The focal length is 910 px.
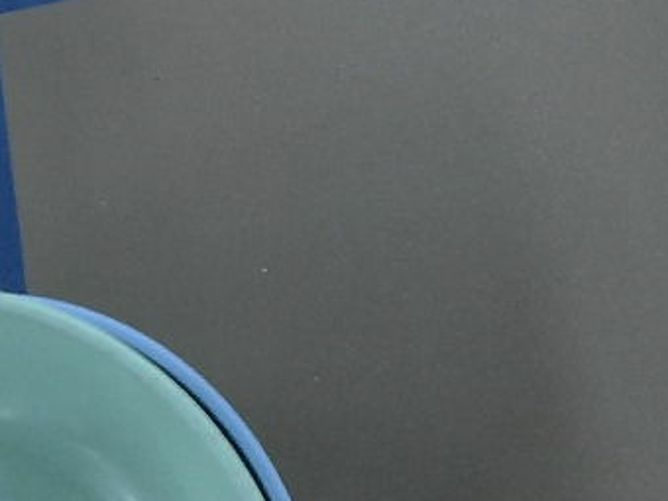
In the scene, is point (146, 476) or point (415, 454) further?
point (415, 454)

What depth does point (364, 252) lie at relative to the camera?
237 millimetres

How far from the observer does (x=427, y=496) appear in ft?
0.756

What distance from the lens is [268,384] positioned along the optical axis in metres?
0.233

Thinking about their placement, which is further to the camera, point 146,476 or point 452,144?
point 452,144

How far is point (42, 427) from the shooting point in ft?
0.626

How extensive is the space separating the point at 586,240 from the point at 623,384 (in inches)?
1.41

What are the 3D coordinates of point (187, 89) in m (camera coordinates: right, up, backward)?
(-0.040, 0.044, -0.242)

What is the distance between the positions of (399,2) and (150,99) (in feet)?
0.237

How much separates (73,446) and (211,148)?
0.087 metres

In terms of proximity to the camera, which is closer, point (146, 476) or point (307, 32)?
point (146, 476)

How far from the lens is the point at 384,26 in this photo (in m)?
0.243

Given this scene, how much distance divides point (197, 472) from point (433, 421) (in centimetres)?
7.1

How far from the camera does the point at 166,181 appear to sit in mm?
239

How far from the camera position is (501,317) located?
23.5 cm

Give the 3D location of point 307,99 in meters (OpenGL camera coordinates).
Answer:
(-0.007, 0.040, -0.241)

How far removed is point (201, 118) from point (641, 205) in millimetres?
114

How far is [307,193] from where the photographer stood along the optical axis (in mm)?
239

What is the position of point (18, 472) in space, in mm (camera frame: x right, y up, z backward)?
(-69, -49, -196)

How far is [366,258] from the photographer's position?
237 mm

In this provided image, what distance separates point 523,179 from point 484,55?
3.4 cm
